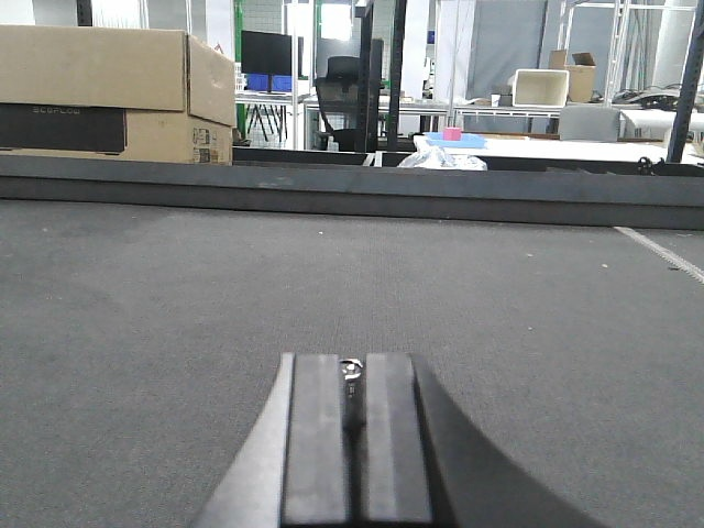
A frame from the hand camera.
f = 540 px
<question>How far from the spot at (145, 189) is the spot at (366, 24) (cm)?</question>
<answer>~94.6 cm.</answer>
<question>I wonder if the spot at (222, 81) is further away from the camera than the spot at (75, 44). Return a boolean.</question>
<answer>True</answer>
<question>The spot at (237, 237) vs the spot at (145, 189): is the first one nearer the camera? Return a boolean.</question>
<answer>True</answer>
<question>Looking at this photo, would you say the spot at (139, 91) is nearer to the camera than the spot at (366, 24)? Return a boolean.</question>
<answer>True</answer>
